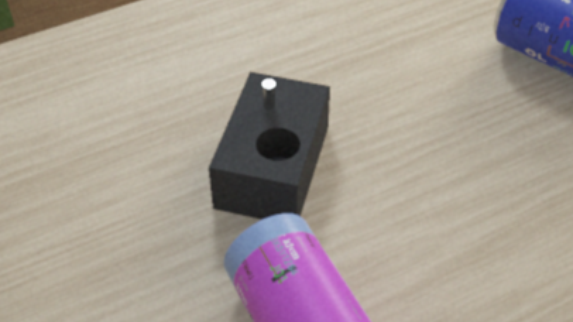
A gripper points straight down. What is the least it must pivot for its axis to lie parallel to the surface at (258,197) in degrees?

0

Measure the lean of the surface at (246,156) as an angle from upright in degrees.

90

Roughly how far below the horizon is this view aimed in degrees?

49

